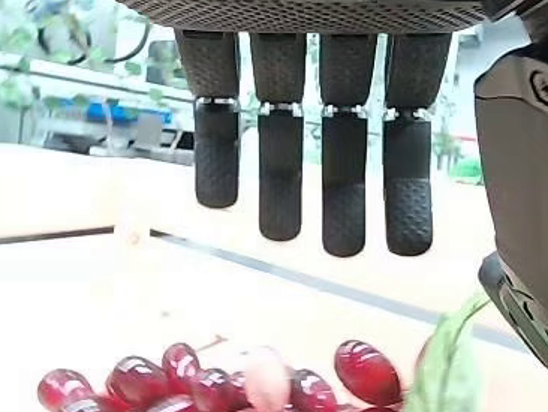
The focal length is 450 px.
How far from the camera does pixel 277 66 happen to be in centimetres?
13.4

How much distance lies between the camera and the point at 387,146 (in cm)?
14.2

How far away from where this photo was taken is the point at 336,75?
131 mm

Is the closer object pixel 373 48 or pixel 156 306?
pixel 373 48

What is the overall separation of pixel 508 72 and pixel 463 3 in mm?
20

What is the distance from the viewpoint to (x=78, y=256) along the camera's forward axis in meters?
0.406

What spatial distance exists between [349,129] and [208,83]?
46 millimetres

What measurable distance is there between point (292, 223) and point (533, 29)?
0.097m

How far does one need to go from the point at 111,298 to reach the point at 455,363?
0.334m

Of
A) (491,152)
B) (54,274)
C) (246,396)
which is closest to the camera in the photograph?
(491,152)

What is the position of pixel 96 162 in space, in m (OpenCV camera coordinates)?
(-0.156, -0.040, 0.415)

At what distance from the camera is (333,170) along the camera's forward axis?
14.4 cm

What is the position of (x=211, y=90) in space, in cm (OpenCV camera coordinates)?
(-1.9, -3.5, 13.8)

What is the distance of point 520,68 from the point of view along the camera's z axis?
6.4 centimetres

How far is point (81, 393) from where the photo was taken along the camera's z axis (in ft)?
0.706

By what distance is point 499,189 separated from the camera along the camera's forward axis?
0.080 metres

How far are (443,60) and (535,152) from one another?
0.063 metres

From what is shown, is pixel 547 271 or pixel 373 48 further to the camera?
pixel 373 48

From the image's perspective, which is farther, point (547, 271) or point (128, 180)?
point (128, 180)

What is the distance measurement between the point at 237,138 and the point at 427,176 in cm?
6.1

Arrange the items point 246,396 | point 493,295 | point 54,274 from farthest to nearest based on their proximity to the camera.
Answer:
point 54,274, point 246,396, point 493,295

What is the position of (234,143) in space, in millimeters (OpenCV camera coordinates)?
(-12, -20, 146)

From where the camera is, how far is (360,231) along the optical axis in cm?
14.3
